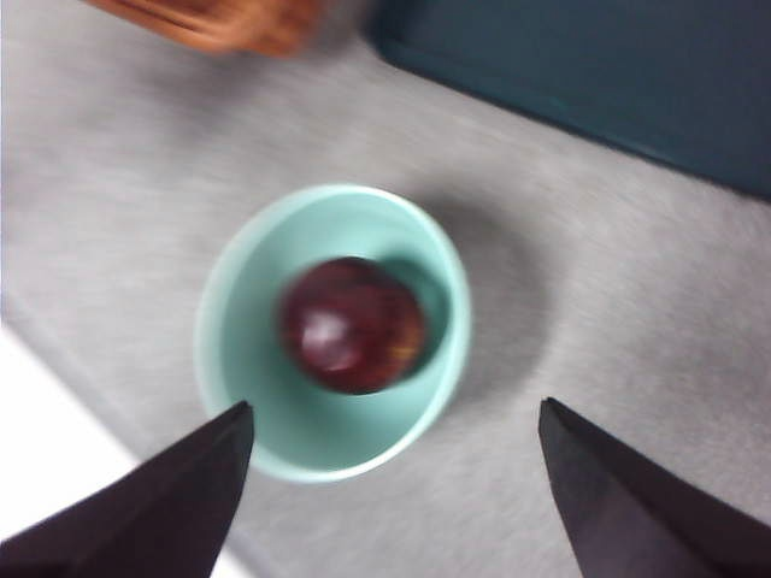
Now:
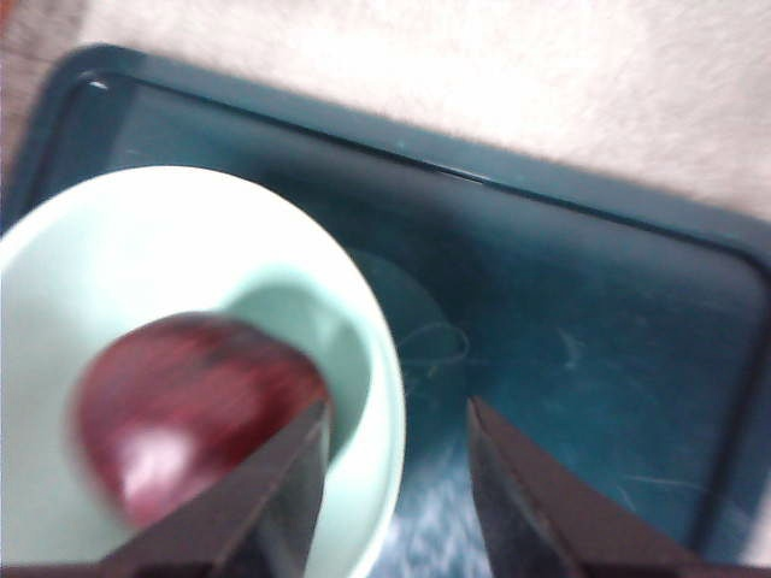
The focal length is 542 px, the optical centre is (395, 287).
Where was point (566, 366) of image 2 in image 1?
out of view
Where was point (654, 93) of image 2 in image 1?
out of view
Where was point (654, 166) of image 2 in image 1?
out of view
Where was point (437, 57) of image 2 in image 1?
out of view
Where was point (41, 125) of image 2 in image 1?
out of view
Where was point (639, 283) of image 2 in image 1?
out of view
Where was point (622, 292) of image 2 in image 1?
out of view
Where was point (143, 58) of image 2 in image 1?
out of view
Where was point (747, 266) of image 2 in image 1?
out of view
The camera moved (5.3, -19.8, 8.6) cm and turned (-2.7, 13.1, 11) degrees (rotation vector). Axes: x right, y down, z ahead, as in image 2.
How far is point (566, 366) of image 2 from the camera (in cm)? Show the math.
Match in image 1: out of view, so can't triangulate
Estimated depth ≈ 16.1 cm
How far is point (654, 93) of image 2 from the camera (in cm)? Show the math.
Match in image 1: out of view, so can't triangulate
Estimated depth ≈ 16.5 cm
